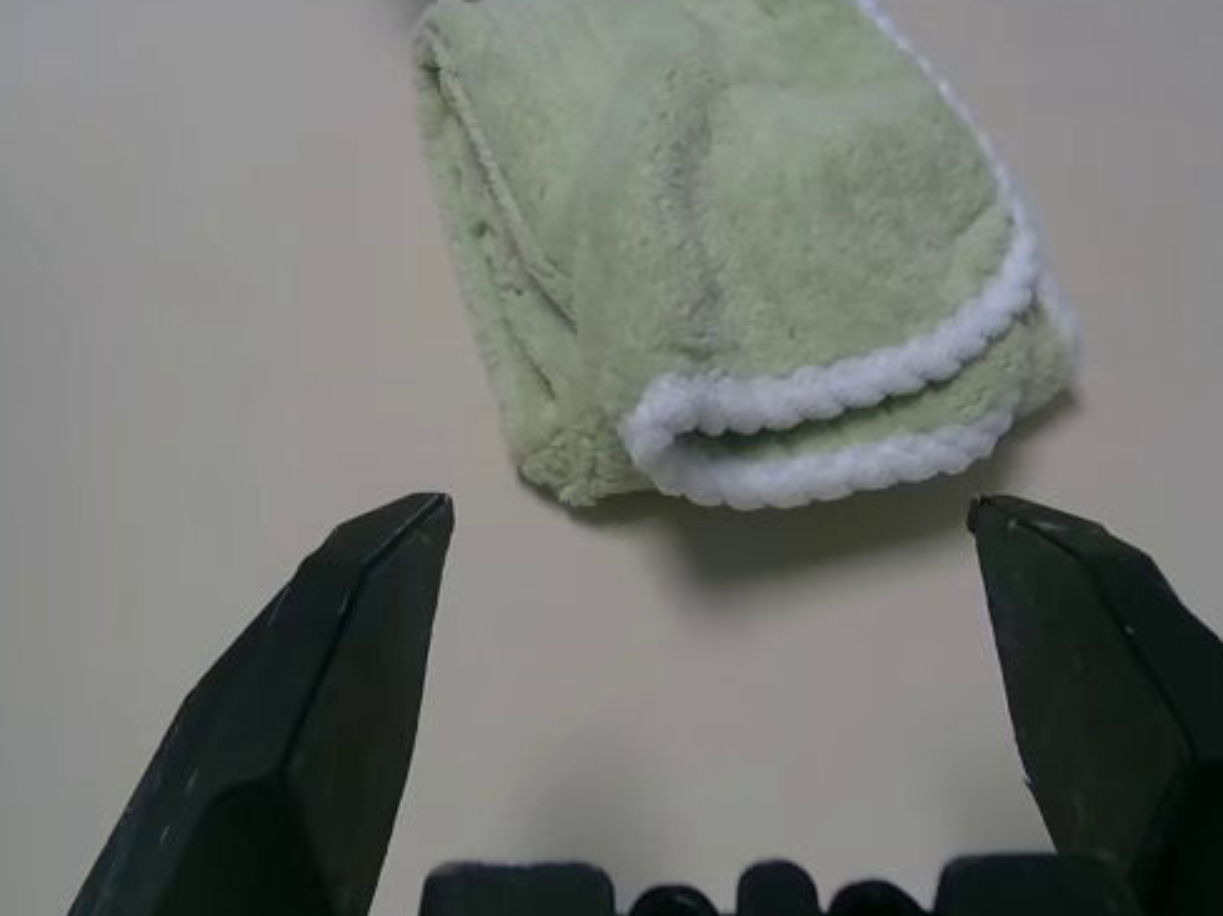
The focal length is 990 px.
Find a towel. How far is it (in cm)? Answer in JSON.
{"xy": [749, 251], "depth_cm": 20.2}
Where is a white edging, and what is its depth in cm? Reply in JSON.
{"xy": [681, 406], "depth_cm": 17.8}
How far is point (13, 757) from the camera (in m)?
0.180
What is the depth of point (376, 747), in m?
0.097
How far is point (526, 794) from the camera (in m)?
0.183
